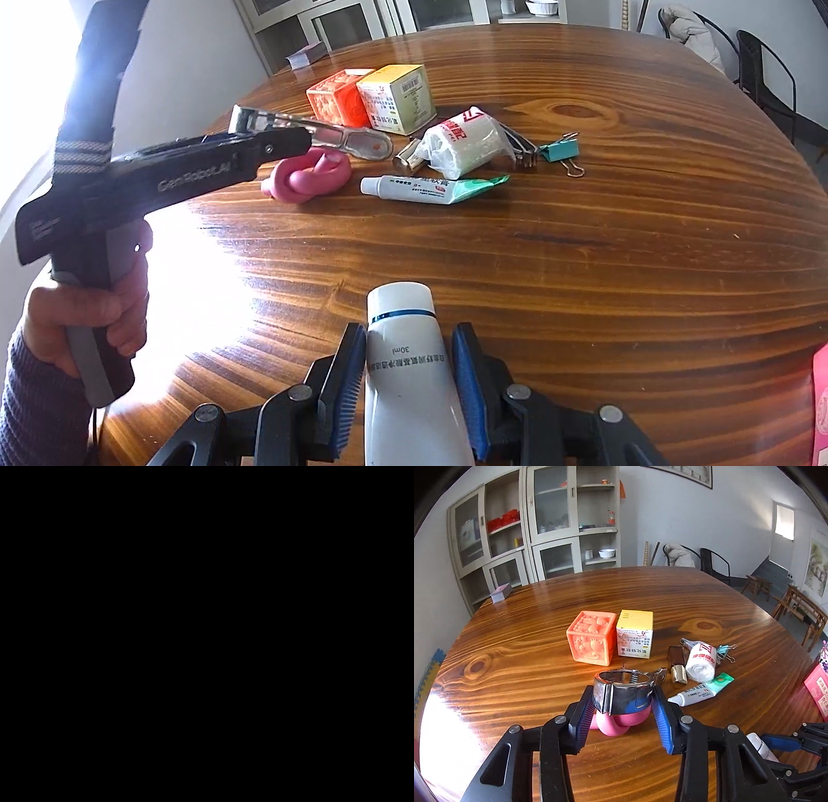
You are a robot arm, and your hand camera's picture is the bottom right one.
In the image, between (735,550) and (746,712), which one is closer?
(746,712)

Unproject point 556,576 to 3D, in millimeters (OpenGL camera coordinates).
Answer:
(-640, 687, -1321)

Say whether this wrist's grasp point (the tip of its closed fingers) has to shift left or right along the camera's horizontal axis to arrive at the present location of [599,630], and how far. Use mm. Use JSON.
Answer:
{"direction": "left", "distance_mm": 28}

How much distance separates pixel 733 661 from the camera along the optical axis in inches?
8.33

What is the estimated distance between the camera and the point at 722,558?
72.92 inches

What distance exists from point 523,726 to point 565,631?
177mm

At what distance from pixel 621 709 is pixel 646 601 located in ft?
0.969

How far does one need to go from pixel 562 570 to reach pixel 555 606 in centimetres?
123.7

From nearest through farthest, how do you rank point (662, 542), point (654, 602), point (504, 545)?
point (654, 602), point (504, 545), point (662, 542)

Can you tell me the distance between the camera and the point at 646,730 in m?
0.147

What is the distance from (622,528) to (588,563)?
623 mm

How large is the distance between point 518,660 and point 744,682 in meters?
0.352

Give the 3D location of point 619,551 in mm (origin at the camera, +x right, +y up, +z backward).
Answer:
(-37, 930, -1331)

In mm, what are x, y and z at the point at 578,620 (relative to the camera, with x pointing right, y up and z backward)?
(-59, 36, -203)

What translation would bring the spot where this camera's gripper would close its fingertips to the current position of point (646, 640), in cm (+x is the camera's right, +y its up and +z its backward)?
(2.9, 4.4, -6.3)

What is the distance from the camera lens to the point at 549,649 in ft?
0.777

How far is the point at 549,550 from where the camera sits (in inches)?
44.10

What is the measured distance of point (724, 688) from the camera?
0.177 m

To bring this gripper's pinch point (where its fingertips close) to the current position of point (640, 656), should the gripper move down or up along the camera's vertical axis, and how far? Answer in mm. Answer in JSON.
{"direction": "up", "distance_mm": 23}

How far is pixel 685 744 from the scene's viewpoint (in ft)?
0.206

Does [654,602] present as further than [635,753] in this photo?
Yes

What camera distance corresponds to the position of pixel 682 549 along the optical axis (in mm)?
1461

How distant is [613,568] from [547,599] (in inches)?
12.09

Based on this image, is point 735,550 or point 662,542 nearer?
point 662,542

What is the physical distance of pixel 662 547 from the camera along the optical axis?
1.683 meters

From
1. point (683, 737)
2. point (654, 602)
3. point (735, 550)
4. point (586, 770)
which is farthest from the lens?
point (735, 550)

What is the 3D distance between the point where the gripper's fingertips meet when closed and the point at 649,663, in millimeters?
92
